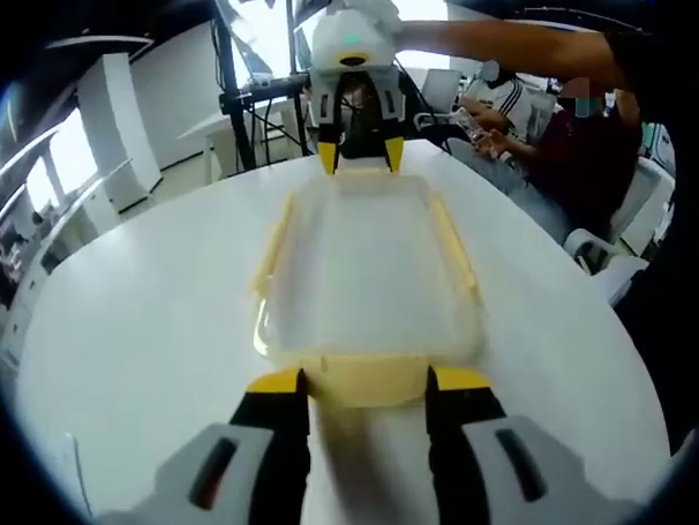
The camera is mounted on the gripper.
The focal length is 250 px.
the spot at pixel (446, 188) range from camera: 10.9 in.
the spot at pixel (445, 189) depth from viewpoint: 10.8 in.
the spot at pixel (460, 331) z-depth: 5.7 in.
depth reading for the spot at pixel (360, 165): 13.7 in.
